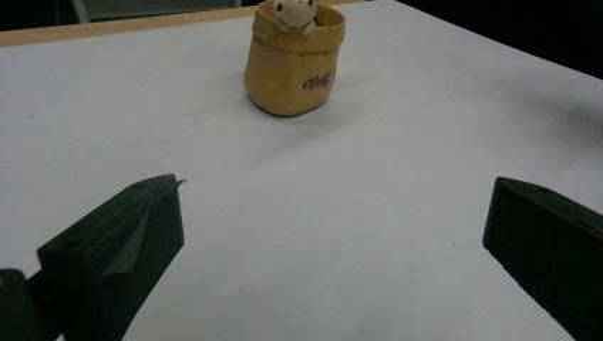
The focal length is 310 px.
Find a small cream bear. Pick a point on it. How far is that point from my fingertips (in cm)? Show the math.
Where the fingertips would meet: pixel (328, 191), depth ≈ 11.4 cm
Small cream bear: pixel (293, 13), depth ≈ 21.1 cm
Forward = object depth - fingertip depth = 21.1 - 11.4 = 9.7 cm
Right of the fingertips ≈ -1.5 cm
Down from the fingertips ≈ -11.6 cm
Total distance = √(forward² + right² + down²) = √(9.7² + (-1.5)² + (-11.6)²) = 15.2 cm
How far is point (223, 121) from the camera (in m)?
0.261
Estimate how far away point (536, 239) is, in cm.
7.5
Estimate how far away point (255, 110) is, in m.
0.280
